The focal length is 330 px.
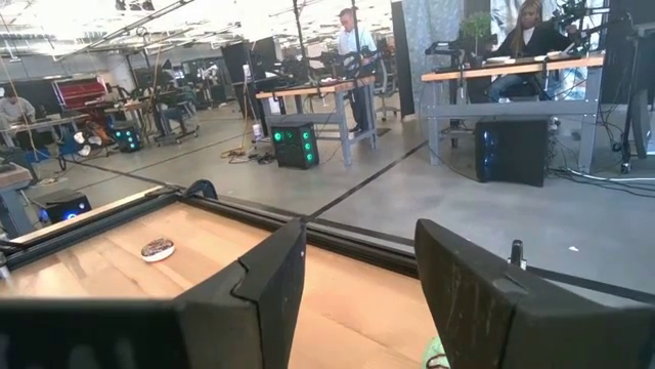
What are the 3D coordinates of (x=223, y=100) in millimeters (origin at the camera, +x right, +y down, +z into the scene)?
(-1609, -1276, 5150)

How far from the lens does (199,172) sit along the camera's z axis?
412.9 cm

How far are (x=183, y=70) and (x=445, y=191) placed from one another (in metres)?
4.242

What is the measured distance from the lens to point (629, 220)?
6.333ft

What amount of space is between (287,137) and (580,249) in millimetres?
2860

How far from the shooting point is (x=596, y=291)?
1.483 m

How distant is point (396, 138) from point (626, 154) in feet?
7.746

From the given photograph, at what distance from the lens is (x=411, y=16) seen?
4.091 m

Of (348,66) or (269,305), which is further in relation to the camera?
(348,66)

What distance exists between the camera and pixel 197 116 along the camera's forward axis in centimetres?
524.5

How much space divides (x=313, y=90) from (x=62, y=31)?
3.709 m

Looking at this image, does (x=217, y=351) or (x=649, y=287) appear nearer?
(x=217, y=351)

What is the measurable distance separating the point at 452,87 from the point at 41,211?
3557mm

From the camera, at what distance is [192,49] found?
4.919 meters

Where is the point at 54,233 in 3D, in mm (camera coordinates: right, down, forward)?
(-547, 101, 659)

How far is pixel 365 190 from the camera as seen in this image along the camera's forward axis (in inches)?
117.98

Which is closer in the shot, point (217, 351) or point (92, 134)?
point (217, 351)

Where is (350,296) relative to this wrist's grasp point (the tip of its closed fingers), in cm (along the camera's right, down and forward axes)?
(1.6, 10.8, 26.0)

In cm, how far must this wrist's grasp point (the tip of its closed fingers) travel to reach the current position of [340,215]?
250.9

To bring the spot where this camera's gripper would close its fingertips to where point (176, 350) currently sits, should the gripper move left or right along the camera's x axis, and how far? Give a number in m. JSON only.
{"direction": "left", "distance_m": 0.027}

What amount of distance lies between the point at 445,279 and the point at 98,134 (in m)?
5.906

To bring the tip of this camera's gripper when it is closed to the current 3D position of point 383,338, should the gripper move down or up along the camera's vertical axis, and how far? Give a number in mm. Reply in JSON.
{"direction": "down", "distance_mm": 126}

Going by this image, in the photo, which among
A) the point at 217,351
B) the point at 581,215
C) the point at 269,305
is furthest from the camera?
the point at 581,215

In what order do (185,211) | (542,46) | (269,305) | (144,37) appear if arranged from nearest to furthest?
(269,305) < (185,211) < (542,46) < (144,37)

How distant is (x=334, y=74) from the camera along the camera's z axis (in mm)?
3686

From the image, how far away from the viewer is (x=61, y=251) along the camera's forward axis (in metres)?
0.611

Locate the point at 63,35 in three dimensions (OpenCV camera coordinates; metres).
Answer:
(-3.514, -1.969, 4.382)
